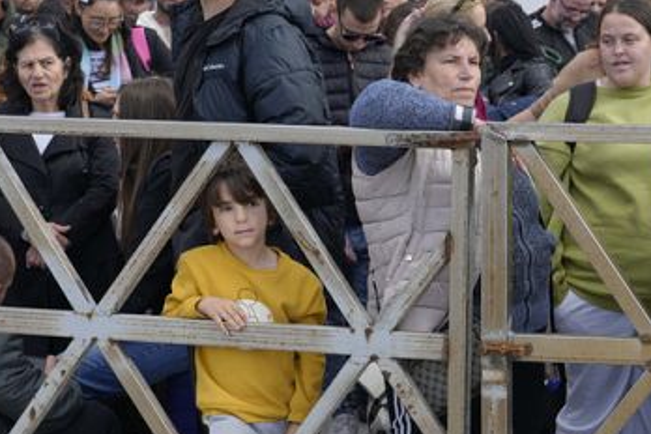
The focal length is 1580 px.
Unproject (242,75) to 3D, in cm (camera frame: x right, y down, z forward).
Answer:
(-25, -42, 479)

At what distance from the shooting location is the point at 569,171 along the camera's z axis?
4461mm

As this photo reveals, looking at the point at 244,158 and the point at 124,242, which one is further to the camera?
the point at 124,242

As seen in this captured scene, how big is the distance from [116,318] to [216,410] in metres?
0.37

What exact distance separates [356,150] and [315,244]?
31 cm

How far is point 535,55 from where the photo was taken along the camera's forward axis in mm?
6707

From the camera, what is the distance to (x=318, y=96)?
189 inches

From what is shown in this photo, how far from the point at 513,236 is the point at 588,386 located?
705 millimetres

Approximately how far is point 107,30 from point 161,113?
1878mm

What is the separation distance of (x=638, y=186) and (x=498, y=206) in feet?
2.02

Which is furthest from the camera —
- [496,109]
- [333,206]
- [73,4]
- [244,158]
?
[73,4]

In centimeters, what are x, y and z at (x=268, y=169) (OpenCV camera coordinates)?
(-15, -12, 411)

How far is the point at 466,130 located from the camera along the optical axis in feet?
13.4

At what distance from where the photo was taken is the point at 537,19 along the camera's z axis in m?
8.91

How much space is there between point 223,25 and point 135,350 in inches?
41.7

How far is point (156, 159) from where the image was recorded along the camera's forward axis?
17.4 feet

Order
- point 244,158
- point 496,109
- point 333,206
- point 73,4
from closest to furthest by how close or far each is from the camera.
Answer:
point 244,158 → point 333,206 → point 496,109 → point 73,4

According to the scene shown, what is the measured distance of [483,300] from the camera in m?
4.00

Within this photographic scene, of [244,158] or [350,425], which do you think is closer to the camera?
[244,158]

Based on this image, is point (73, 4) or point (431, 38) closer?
point (431, 38)

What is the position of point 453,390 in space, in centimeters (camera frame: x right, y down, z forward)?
(33, 45, 407)

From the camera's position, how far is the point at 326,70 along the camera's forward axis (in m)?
6.86

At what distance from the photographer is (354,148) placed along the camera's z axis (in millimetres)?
4260
